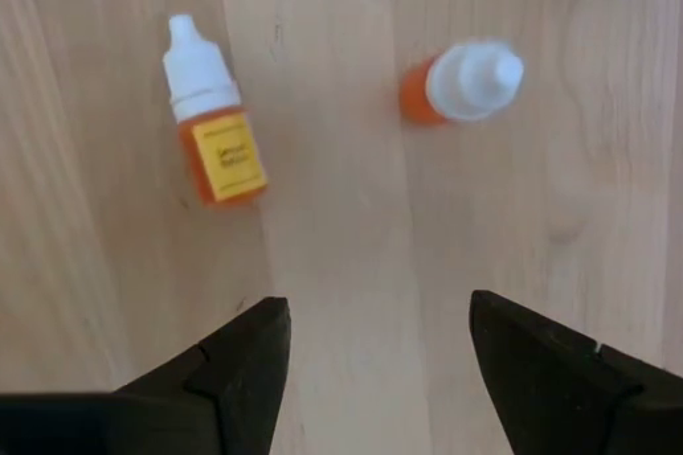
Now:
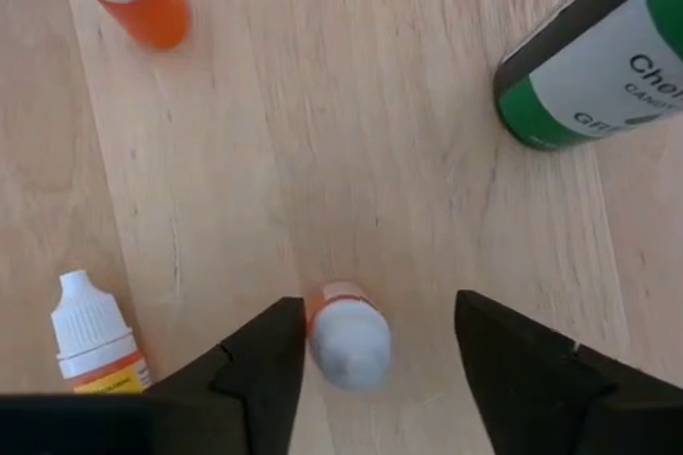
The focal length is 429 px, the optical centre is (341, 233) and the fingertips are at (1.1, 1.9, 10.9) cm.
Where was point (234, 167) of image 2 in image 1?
out of view
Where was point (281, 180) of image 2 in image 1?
out of view
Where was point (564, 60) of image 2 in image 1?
out of view
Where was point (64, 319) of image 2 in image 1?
[174, 62]
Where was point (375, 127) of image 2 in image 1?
out of view
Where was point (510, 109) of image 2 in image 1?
out of view
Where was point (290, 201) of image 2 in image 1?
out of view
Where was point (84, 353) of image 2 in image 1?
[196, 96]
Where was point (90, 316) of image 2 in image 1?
[198, 62]
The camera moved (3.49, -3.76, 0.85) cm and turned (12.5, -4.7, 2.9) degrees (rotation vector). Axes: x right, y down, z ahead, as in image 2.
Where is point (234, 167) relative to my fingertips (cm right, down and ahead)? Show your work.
In image 1: out of view, so can't triangulate
Depth ~ 12.1 cm
Right of the camera = (x - centre x) * depth / focal length = (234 - 341) * 12.1 / 429 = -3.0 cm
Down from the camera = (y - centre y) * depth / focal length = (167 - 233) * 12.1 / 429 = -1.9 cm
Offset = (right, down, depth) - fingertips = (-3.0, -1.9, 12.1) - (1.1, 1.9, 10.9) = (-4.1, -3.8, 1.2) cm
If I closed now, would that point be between the fingertips? no
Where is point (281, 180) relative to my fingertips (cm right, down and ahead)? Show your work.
In image 1: out of view, so can't triangulate
Depth ~ 12.2 cm
Right of the camera = (x - centre x) * depth / focal length = (281 - 341) * 12.2 / 429 = -1.7 cm
Down from the camera = (y - centre y) * depth / focal length = (180 - 233) * 12.2 / 429 = -1.5 cm
Offset = (right, down, depth) - fingertips = (-1.7, -1.5, 12.2) - (1.1, 1.9, 10.9) = (-2.8, -3.4, 1.3) cm
If I closed now, would that point be between the fingertips? no
